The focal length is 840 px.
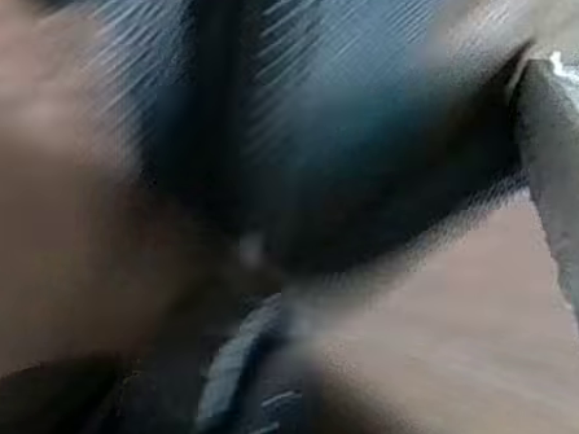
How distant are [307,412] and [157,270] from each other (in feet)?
0.452

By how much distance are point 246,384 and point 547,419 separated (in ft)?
0.581

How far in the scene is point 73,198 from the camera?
58.0 centimetres

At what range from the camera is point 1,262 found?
2.148ft

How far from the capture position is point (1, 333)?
70.9 cm

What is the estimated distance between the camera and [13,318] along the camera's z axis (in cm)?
69.2

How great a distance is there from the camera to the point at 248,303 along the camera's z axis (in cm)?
50.0

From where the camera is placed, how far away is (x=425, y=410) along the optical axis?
558 mm

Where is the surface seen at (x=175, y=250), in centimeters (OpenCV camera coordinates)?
(-7.9, 2.3, 56.6)

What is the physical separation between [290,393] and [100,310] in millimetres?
184

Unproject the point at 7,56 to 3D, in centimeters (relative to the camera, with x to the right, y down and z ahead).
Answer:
(-18.8, -10.6, 53.0)

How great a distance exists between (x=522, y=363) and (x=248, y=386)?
156mm

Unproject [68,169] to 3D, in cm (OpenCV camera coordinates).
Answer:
(-15.5, -3.2, 56.6)

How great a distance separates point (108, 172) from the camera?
54.9 cm

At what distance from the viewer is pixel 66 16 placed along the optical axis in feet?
1.615

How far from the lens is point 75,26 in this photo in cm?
49.5

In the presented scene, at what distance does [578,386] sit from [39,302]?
15.60 inches
